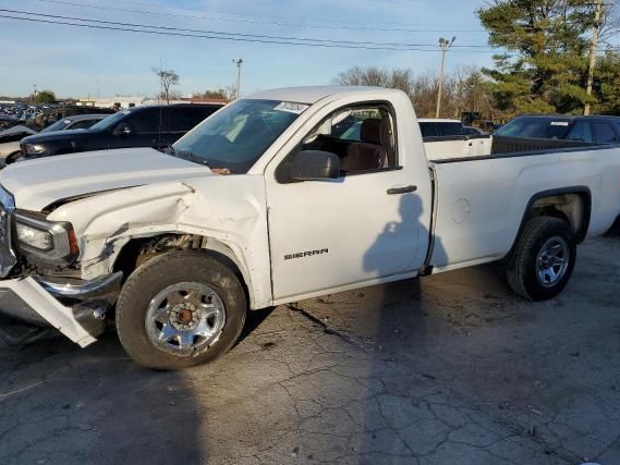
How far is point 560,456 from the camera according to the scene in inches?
117

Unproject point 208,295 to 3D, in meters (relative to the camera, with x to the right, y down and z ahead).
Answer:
(-0.69, 0.43, 3.71)

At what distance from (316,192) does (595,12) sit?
36928 millimetres

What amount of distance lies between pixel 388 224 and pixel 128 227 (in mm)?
1949

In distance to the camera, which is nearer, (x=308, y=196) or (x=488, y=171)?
(x=308, y=196)

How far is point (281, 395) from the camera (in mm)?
3556

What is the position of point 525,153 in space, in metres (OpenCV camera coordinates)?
(2.04, -0.75, 5.12)

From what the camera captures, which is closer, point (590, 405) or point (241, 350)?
point (590, 405)

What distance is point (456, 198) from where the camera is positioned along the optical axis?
4579 millimetres

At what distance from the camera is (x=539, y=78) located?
3638 centimetres

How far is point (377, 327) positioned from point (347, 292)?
0.87 metres

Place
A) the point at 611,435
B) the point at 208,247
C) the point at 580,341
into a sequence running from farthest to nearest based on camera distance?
the point at 580,341 → the point at 208,247 → the point at 611,435

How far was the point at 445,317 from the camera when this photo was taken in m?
4.96

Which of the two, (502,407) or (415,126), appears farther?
(415,126)

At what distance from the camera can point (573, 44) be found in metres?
36.1

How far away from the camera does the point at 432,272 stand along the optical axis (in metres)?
4.72

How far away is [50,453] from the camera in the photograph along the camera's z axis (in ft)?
9.59

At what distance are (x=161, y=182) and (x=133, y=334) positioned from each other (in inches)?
39.6

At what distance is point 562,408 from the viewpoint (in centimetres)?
347

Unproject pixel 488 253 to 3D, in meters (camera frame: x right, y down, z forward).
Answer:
(1.63, 0.19, 4.95)

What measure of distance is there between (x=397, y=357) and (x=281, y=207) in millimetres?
1461

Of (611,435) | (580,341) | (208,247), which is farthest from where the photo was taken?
(580,341)

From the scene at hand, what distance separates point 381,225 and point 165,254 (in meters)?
1.65
